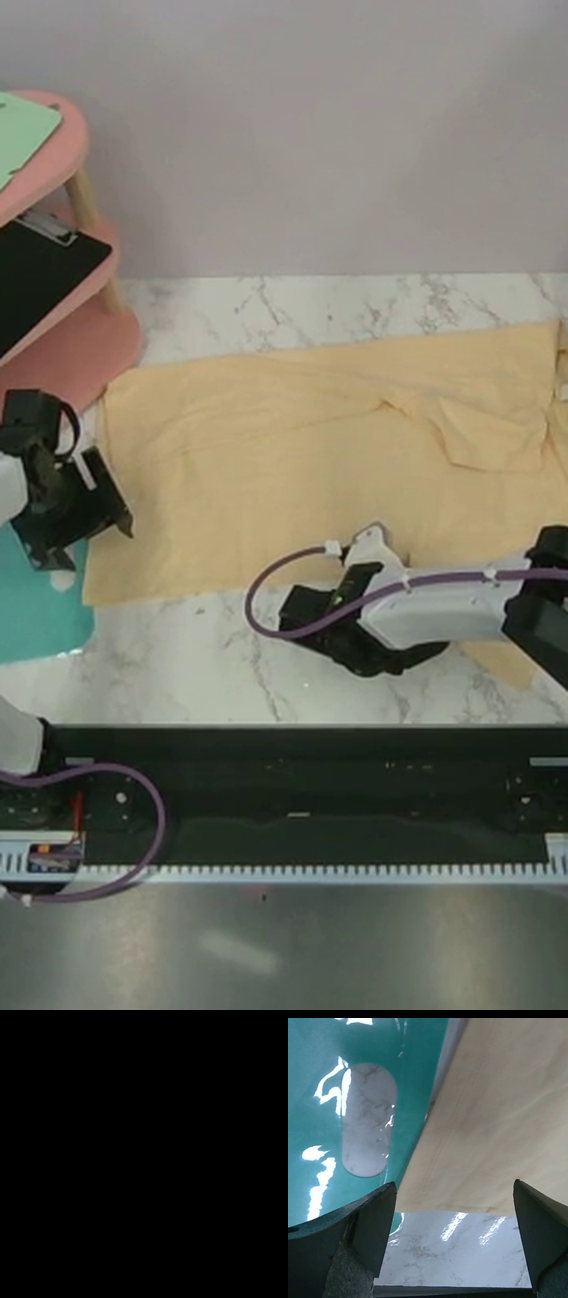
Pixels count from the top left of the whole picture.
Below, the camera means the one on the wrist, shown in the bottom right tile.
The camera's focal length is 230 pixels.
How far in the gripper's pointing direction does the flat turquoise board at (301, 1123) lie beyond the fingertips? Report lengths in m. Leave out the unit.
0.023

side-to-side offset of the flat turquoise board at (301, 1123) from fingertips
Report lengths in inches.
3.6 to the left

